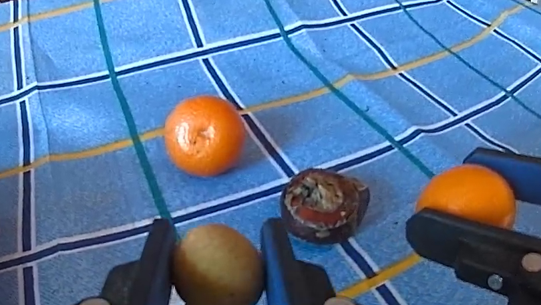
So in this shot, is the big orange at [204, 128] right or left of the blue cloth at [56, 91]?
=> right
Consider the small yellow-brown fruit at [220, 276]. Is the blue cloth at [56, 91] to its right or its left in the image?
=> left
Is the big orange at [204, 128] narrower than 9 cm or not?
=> Yep.
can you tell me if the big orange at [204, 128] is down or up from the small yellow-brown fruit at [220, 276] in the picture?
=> up
